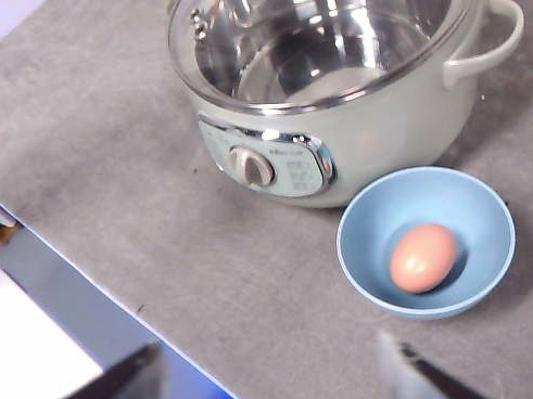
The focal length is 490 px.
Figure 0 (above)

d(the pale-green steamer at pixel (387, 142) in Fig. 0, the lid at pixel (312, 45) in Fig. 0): 7.7 inches
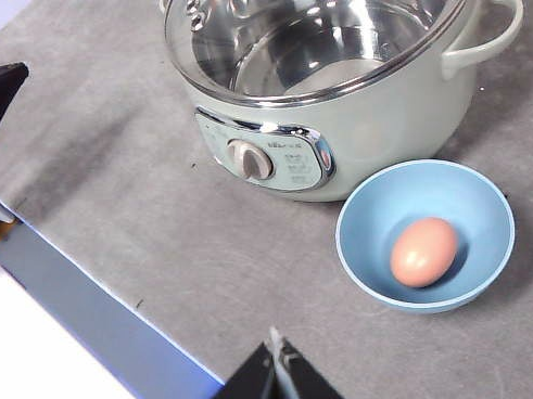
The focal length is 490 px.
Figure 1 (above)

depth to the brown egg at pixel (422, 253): 14.0 inches
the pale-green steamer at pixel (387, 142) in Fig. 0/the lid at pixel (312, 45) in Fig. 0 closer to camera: the pale-green steamer
